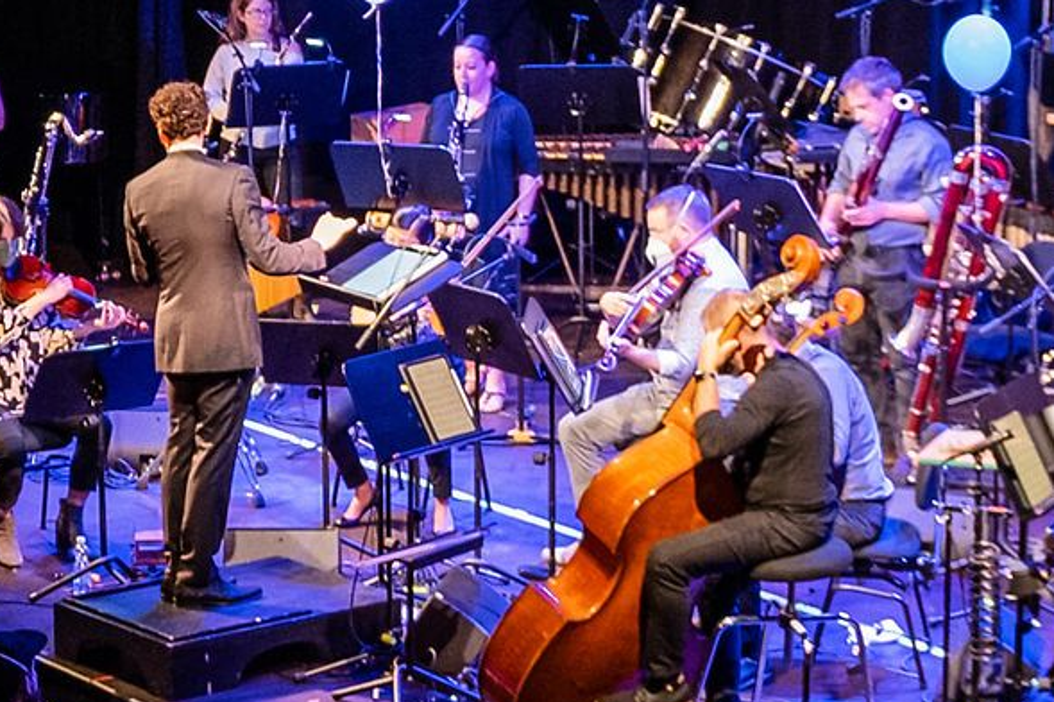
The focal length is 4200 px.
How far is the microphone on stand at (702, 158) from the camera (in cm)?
2281.3
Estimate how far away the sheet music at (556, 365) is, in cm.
1573.9
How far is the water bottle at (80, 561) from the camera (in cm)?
1755.6
